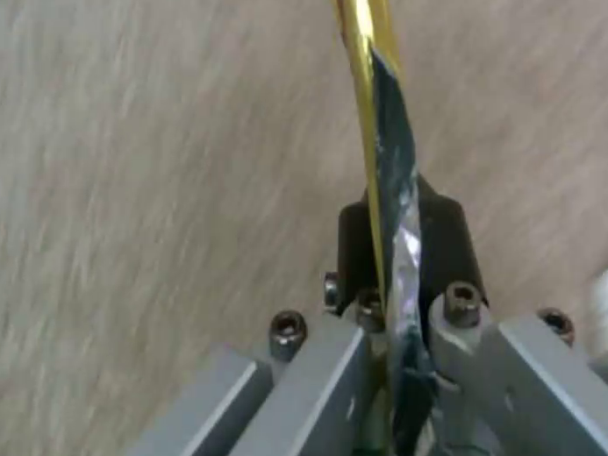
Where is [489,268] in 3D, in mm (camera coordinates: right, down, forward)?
(73, 12, 160)

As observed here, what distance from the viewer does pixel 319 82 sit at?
178mm

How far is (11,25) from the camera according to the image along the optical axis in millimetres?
188

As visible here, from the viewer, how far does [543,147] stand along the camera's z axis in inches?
6.70

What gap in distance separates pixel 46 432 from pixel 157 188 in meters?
0.071

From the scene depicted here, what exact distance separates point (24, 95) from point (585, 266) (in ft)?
0.755

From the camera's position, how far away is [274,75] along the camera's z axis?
18.0 cm

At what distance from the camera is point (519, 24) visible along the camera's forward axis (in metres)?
0.182

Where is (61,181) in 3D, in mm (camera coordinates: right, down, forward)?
(-91, -14, 173)

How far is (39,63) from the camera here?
184 mm

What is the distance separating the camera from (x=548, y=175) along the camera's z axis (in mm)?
167

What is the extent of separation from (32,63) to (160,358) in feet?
0.352

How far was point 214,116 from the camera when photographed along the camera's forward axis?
0.176m

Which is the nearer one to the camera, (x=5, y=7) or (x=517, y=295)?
(x=517, y=295)

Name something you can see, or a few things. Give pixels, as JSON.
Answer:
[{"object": "wrapper", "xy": [386, 143]}]

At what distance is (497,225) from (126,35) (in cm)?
16.5
